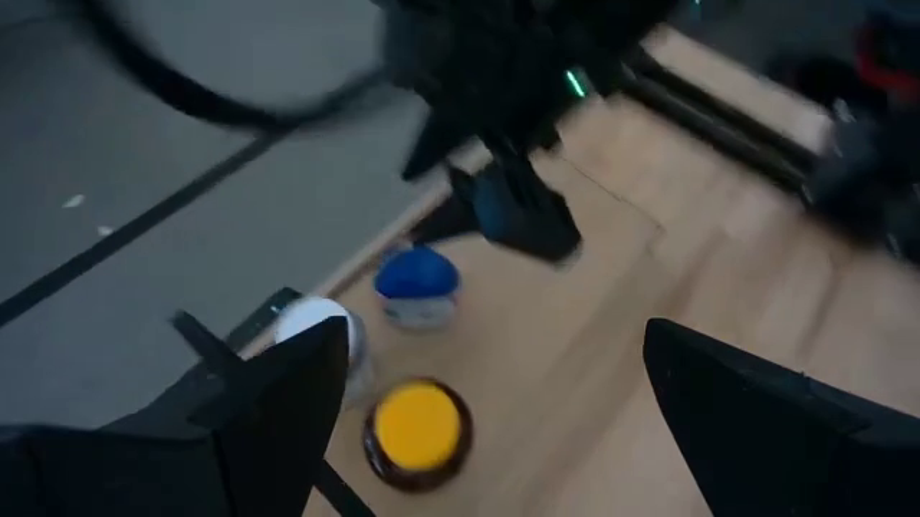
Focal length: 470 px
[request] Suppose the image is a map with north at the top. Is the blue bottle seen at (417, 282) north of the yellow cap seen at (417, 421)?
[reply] yes
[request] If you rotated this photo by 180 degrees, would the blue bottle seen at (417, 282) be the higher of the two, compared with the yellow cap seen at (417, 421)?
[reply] no
